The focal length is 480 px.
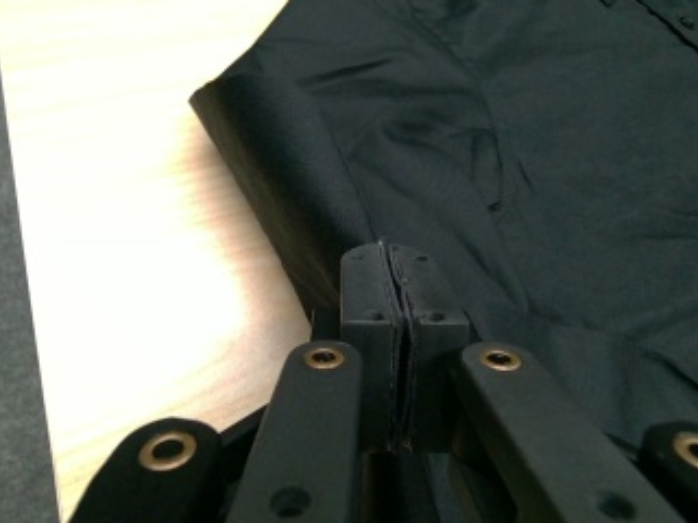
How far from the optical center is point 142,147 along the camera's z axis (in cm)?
20.1

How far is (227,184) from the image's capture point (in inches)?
7.77

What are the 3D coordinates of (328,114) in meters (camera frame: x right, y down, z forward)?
(-0.009, -0.067, 0.216)

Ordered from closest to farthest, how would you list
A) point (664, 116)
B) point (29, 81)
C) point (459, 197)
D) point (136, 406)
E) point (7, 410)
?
point (136, 406) → point (459, 197) → point (29, 81) → point (664, 116) → point (7, 410)

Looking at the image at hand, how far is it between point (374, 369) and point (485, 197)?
14.1cm

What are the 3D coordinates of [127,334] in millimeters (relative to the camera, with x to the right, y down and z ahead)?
(-76, 25, 162)

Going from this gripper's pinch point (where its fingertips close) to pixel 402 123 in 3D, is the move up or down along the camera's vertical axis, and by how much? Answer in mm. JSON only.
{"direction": "up", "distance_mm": 71}

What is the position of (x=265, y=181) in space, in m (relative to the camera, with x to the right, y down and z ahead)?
(-0.030, -0.028, 0.167)

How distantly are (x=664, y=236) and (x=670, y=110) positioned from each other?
99mm

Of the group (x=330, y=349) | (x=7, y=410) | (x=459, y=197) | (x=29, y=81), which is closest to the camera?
(x=330, y=349)

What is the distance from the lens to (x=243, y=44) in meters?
0.246

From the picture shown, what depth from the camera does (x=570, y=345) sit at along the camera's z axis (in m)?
0.171

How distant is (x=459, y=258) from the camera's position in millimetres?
175

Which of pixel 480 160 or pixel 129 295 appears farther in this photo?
pixel 480 160

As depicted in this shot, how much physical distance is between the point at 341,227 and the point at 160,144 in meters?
0.104

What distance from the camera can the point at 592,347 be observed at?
17.2 cm

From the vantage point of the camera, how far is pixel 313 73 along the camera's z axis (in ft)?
0.748

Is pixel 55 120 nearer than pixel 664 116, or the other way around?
pixel 55 120

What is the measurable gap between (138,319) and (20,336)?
827mm

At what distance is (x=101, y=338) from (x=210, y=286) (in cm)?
4.0

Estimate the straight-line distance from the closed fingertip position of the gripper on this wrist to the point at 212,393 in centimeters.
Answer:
7.7

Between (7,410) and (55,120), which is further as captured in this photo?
(7,410)

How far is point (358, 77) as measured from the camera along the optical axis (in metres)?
0.232

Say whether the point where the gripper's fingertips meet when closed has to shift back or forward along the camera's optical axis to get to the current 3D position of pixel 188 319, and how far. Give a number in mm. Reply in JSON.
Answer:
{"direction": "forward", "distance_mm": 53}

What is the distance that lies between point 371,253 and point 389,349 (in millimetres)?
40

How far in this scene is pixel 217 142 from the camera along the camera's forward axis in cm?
18.4

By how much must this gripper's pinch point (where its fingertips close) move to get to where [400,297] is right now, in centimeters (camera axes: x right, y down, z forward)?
(0.2, 0.0, -1.9)
